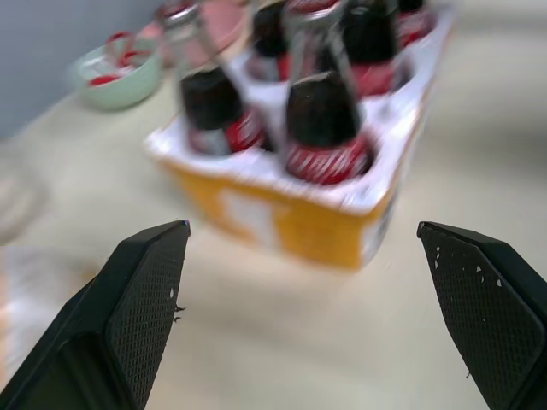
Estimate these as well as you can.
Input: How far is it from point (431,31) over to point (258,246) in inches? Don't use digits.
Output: Nine inches
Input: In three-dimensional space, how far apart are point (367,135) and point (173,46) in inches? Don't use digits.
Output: Five inches
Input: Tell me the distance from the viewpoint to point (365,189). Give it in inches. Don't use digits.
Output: Eight inches
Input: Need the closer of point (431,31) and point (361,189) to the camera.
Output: Point (361,189)
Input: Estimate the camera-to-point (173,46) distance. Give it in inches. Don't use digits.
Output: Eight inches
